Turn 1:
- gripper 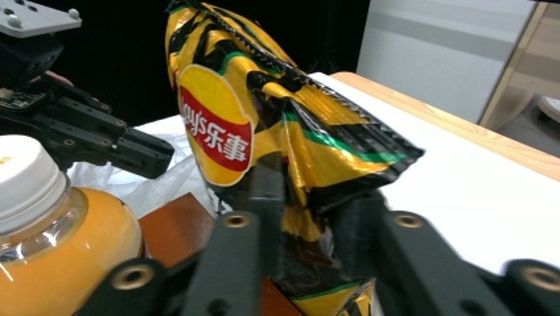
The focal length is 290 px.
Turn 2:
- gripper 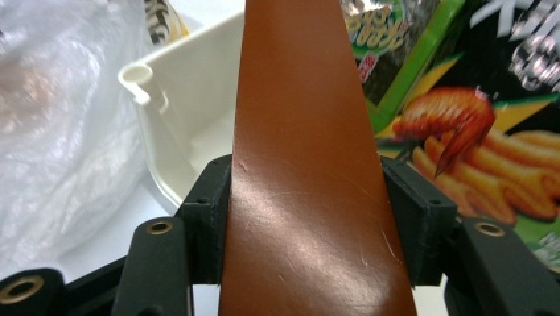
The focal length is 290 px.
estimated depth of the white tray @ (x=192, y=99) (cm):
21.0
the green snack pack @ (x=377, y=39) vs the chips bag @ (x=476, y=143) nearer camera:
chips bag
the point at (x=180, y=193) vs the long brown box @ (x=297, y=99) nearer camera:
long brown box @ (x=297, y=99)
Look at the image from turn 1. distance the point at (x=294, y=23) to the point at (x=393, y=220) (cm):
139.1
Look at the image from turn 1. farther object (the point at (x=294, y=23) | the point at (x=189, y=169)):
point at (x=294, y=23)
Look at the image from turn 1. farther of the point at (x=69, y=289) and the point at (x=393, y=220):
point at (x=69, y=289)
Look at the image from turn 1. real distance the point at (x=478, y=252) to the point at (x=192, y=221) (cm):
23.7
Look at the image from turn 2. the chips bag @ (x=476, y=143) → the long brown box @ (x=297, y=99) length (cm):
10.1
